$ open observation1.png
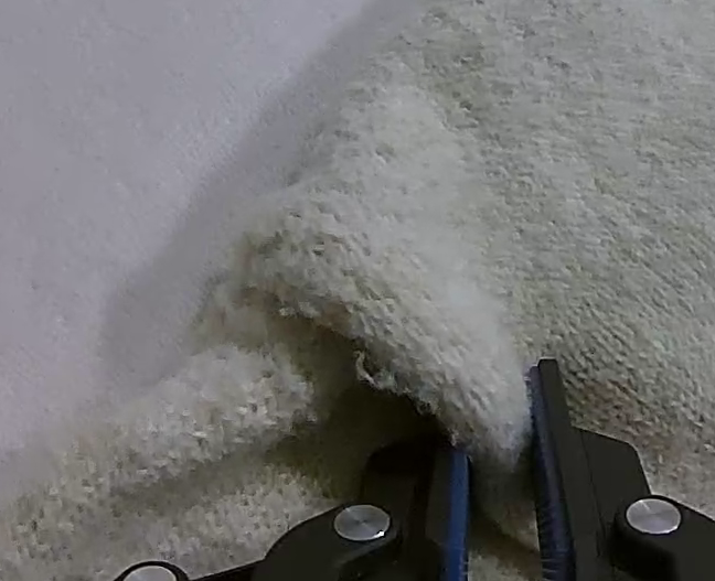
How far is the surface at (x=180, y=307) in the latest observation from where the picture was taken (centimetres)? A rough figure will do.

11 cm

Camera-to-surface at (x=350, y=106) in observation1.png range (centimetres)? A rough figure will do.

11 cm

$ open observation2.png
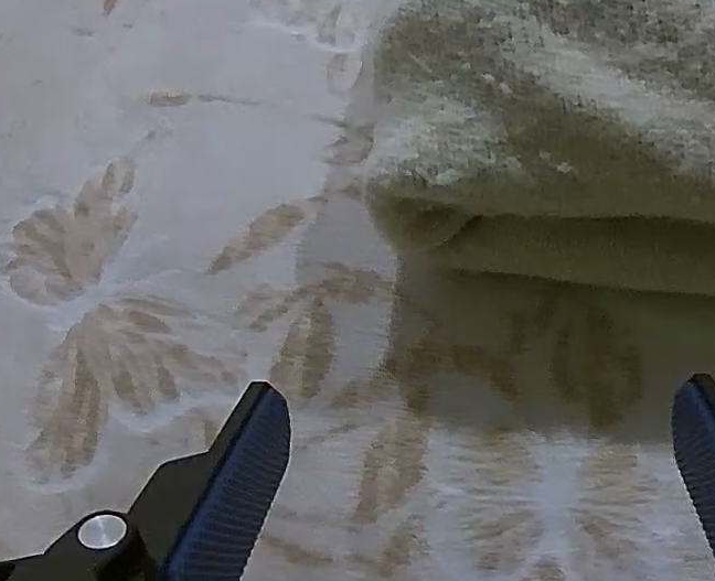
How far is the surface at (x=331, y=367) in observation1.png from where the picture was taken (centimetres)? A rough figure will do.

10 cm

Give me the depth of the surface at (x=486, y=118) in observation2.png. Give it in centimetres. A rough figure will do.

15 cm

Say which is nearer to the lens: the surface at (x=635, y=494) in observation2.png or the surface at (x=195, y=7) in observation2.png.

The surface at (x=635, y=494) in observation2.png

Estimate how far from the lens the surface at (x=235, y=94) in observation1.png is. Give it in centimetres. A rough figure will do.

12 cm

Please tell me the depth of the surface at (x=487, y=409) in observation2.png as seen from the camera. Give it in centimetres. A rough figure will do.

18 cm

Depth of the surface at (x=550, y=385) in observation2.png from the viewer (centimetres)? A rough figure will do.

18 cm

